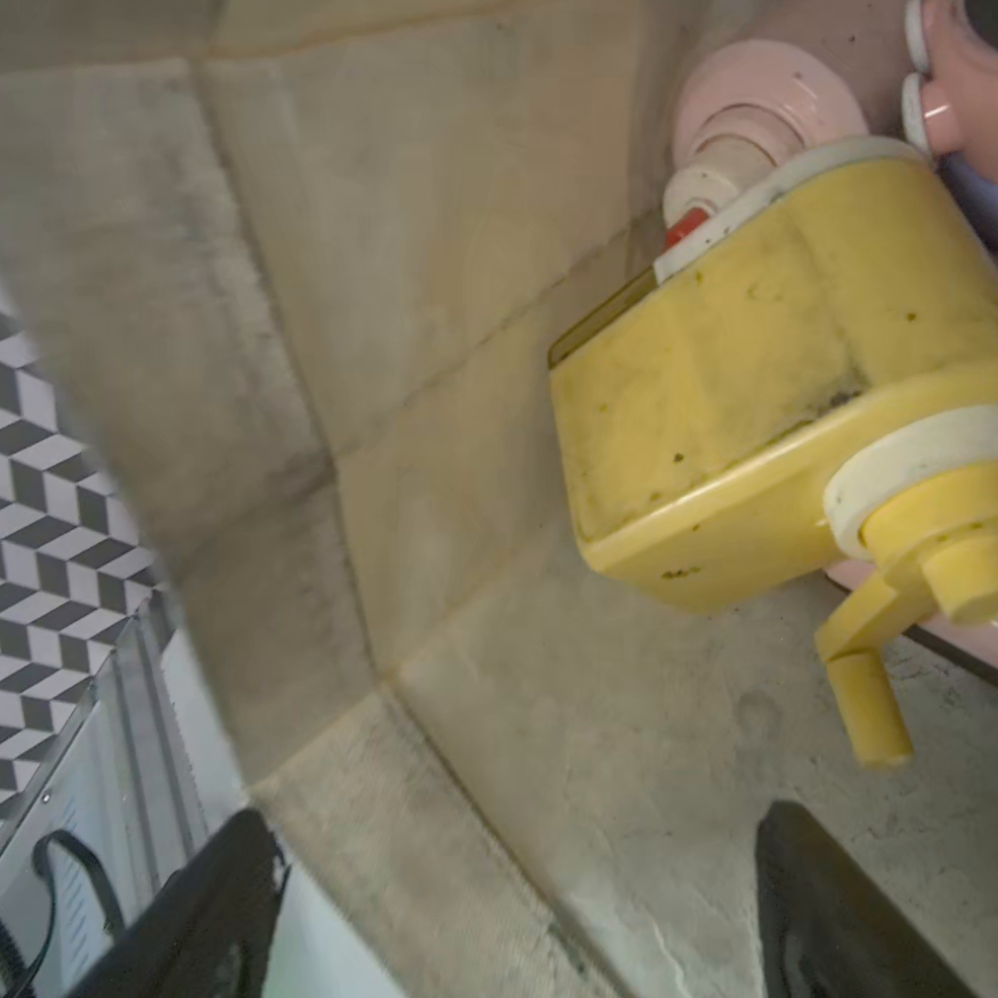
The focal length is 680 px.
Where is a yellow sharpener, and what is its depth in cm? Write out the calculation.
Location: (811, 398)
Endpoints: (680, 264), (963, 623)
Size in pixels = √((963 - 680)² + (623 - 264)²) = 457 px
True size ≈ 8.1 cm
Distance from the camera = focal length · true size / size in pixels = 680 · 8.1 / 457 = 12.1 cm
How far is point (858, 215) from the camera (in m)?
0.13
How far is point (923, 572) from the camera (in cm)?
11.2
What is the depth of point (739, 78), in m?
0.17
